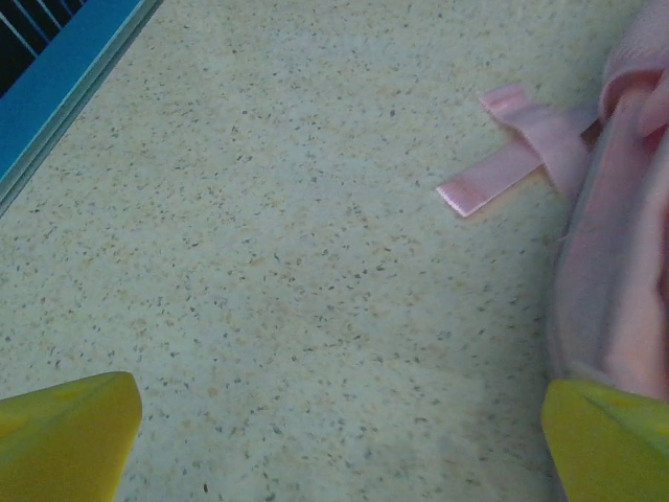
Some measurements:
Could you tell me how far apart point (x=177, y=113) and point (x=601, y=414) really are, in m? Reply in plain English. My estimate is 0.290 metres.
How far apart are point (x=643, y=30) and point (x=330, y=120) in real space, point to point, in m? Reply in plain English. Somewhere around 0.175 metres.
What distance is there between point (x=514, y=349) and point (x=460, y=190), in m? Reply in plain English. Somewhere around 0.090 metres.
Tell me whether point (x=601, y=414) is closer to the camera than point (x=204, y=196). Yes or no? Yes
